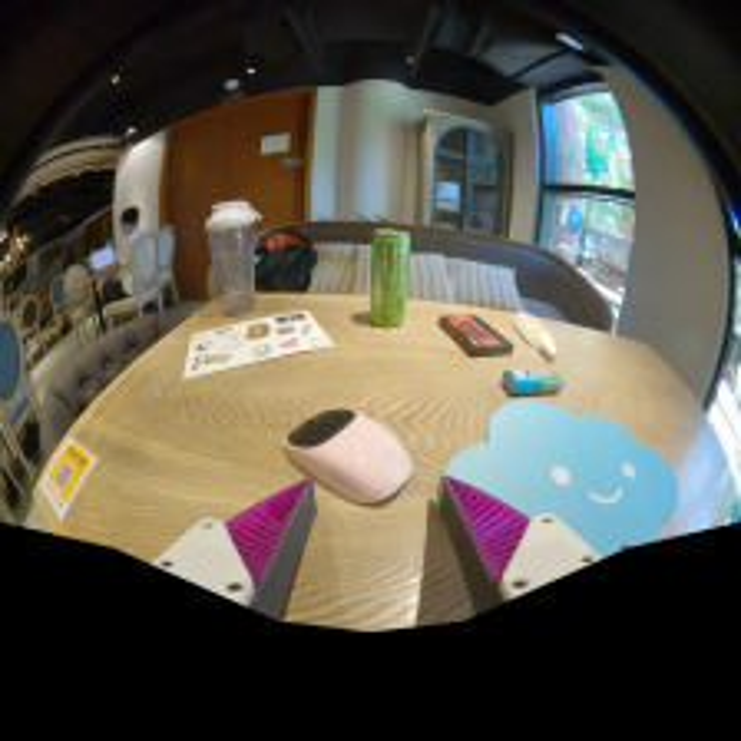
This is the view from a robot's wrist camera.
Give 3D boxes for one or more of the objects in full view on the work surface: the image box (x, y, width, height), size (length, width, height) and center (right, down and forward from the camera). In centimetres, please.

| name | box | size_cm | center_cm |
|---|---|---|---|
| pink computer mouse | [284, 410, 130, 93] | [9.5, 5.4, 3.3] | [-1.8, 6.5, 21.6] |

